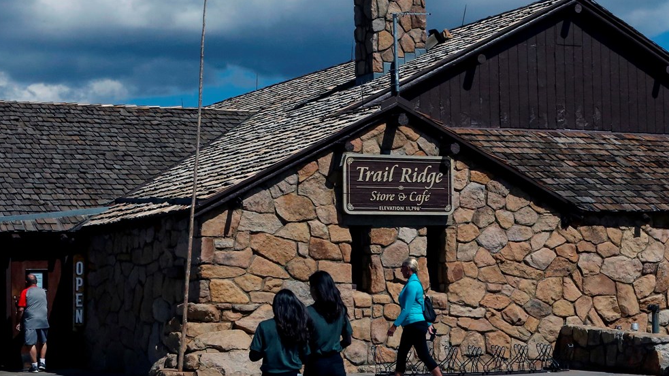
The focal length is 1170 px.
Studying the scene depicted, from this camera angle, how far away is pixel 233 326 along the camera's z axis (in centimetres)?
1632

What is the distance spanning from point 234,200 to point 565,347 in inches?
230

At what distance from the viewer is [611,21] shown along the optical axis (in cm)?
2318

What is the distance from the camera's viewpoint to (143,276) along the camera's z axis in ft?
60.2

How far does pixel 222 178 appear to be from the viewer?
1771 centimetres

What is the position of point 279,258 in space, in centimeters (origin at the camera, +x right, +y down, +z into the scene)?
(-78, 101, 1667)

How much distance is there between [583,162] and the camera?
2063 centimetres

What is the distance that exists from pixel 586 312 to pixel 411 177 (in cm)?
388

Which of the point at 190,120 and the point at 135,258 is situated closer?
the point at 135,258

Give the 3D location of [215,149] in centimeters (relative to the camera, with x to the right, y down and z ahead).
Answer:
(-226, -74, 2234)

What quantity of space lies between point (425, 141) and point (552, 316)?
351 centimetres

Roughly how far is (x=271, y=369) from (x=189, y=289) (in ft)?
24.5

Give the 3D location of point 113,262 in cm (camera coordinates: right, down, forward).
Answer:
(-371, 126, 1984)

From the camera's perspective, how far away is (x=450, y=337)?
17563 millimetres

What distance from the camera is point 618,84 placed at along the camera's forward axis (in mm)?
23355

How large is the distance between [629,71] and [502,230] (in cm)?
710

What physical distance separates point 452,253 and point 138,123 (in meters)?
9.41

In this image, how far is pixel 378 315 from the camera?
56.1 feet

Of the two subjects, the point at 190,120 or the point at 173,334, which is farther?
the point at 190,120

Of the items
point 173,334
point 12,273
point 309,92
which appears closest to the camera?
point 173,334

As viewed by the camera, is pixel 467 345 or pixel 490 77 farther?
pixel 490 77

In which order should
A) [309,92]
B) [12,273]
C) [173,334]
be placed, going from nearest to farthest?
[173,334], [12,273], [309,92]

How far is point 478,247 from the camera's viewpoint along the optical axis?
17905 millimetres
